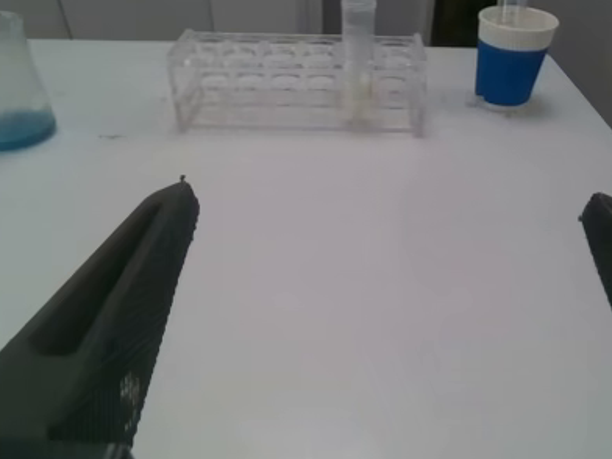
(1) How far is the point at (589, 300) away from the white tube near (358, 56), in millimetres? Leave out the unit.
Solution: 290
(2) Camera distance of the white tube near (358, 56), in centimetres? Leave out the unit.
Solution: 46.7
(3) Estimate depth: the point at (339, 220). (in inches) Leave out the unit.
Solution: 15.4
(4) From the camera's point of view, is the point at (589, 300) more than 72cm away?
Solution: No
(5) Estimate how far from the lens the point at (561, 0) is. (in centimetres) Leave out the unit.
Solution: 140.5
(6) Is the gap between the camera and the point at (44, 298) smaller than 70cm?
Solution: Yes
